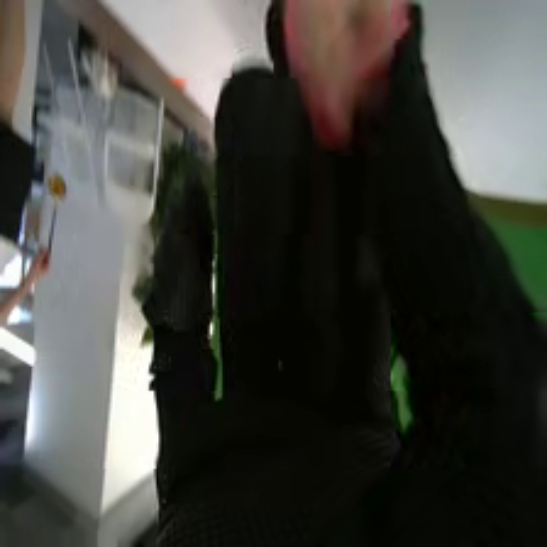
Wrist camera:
How far is the surface at (96, 367) from the surface at (137, 211) in feet? approximately 3 feet
Guess how far the surface at (531, 277) is from the lens. Use feet. approximately 3 feet
depth of the surface at (64, 514)
Use feet. approximately 9 feet
How far from the camera would you say the surface at (96, 367) is in feet? approximately 8 feet
Give me the depth of the surface at (125, 467). Use feet. approximately 9 feet
